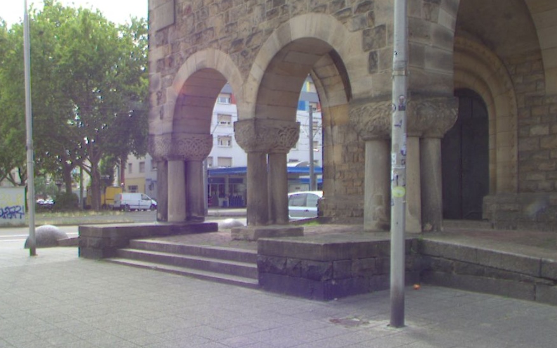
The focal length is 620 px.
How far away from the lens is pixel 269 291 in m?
8.05

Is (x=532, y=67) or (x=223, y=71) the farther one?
(x=532, y=67)

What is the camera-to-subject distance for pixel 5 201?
28.7 metres

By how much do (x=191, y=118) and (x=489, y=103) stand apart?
21.1ft

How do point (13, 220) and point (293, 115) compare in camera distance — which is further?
point (13, 220)

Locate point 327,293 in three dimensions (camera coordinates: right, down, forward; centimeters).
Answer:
(54, 134, 735)

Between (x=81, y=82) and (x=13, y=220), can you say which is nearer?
(x=13, y=220)

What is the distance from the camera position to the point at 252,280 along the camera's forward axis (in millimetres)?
8679

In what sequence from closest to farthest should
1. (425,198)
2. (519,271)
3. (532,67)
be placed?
(519,271) → (425,198) → (532,67)

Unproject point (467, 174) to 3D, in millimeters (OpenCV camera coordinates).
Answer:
(4312, 35, 15255)

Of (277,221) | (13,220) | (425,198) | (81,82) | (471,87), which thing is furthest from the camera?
(81,82)

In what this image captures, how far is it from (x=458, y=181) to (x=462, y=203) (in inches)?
20.1

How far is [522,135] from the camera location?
1326 centimetres

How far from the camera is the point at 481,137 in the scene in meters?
15.1

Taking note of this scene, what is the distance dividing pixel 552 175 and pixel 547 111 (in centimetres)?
119

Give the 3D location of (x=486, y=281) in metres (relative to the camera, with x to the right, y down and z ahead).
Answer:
(2.44, 1.24, 7.78)

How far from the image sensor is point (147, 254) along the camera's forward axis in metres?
11.1

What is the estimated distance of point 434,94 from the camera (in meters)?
8.92

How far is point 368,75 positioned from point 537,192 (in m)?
5.64

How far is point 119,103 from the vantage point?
54842 mm

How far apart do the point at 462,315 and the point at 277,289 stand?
7.47ft

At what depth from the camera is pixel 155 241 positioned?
464 inches

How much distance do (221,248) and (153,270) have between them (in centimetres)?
126
